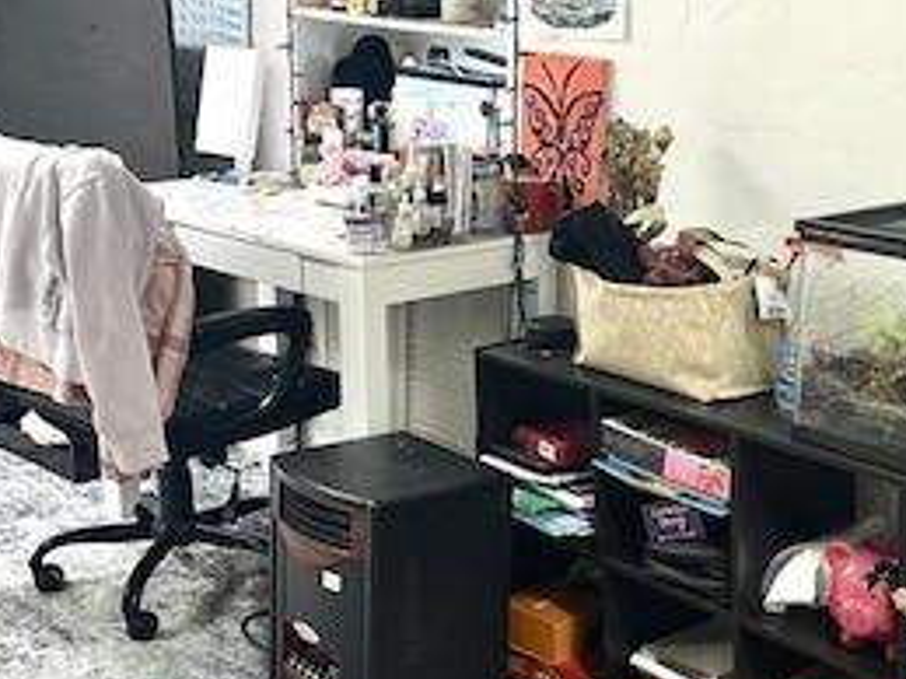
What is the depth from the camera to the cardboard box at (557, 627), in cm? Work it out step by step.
Opposite edges: (507, 626), (596, 626)
Actual size across the view ≈ 16.7 cm
Size in pixels = 596 - 507 = 89 px
Focal length ≈ 1570 px
Distance = focal length * actual size / size in pixels = 1570 * 16.7 / 89 = 294.6 cm
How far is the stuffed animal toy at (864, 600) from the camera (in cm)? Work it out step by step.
Opposite edges: (860, 538), (860, 647)
Actual size across the view ≈ 17.0 cm
Size in pixels = 647 - 538 = 109 px
Distance = focal length * actual size / size in pixels = 1570 * 17.0 / 109 = 244.9 cm
